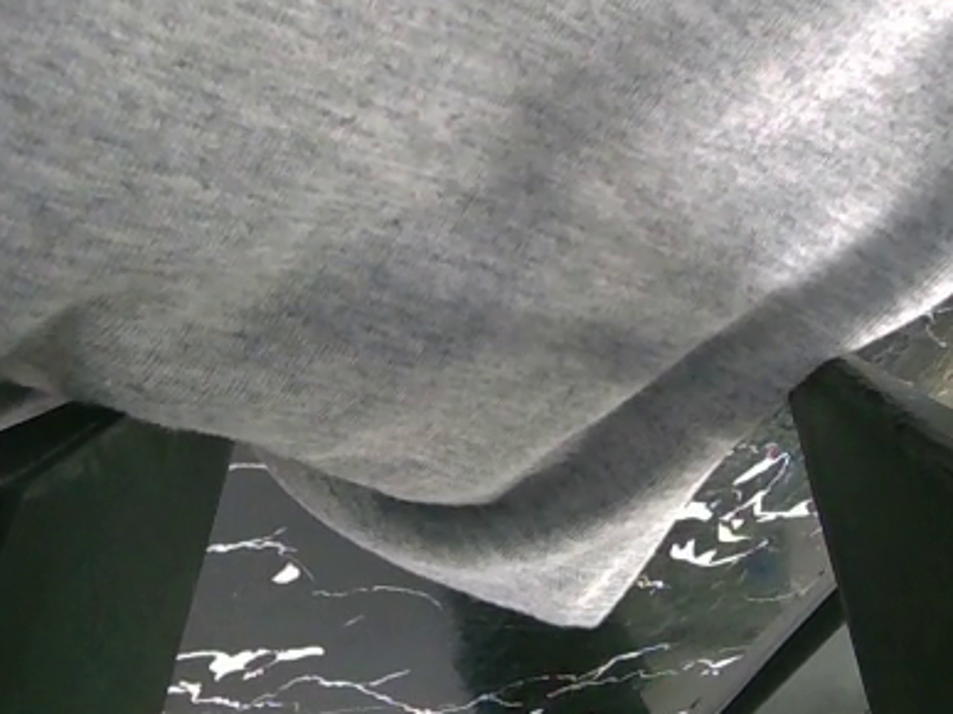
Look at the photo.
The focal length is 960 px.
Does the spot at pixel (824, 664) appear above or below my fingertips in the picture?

below

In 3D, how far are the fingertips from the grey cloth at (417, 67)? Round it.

0.06 meters

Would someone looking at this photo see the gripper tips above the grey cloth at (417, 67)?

no

